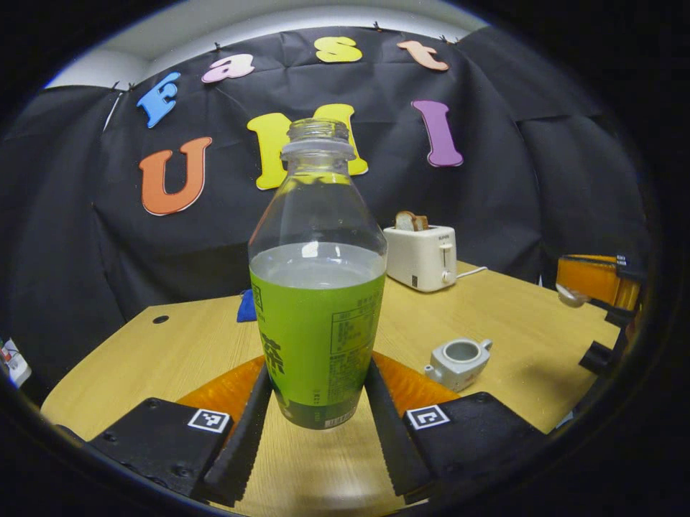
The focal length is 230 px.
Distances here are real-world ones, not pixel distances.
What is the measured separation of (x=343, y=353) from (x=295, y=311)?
31 mm

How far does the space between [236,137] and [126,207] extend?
18.69 inches

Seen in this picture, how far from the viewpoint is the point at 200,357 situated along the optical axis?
308 mm

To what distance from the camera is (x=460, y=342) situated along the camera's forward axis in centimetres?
23.4

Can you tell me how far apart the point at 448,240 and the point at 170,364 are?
62.4 cm

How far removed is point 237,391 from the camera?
0.270 ft

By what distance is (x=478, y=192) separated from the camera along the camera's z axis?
70.3 centimetres

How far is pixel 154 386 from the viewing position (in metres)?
0.204

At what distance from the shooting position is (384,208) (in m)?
0.662

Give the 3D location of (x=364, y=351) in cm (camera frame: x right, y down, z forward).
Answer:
(1.0, 4.7, 9.5)

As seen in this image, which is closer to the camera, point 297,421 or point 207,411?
point 207,411

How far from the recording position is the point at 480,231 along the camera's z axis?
2.323 feet

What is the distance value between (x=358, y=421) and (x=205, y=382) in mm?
226

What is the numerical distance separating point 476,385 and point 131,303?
3.217ft

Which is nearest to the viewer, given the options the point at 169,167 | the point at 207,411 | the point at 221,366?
the point at 207,411

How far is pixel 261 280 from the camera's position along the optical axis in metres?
0.079

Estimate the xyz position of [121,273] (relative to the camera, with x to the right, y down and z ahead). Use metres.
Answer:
(-0.764, 0.053, 0.510)

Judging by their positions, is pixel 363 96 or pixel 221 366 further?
pixel 363 96

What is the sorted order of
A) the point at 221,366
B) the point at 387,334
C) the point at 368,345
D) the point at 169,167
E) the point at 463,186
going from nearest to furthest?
the point at 368,345
the point at 221,366
the point at 387,334
the point at 169,167
the point at 463,186

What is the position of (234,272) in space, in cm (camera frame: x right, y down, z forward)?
(-32.6, 4.7, 62.3)

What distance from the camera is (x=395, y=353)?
30.8 cm

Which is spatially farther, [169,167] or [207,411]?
[169,167]

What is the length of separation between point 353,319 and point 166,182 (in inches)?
30.82
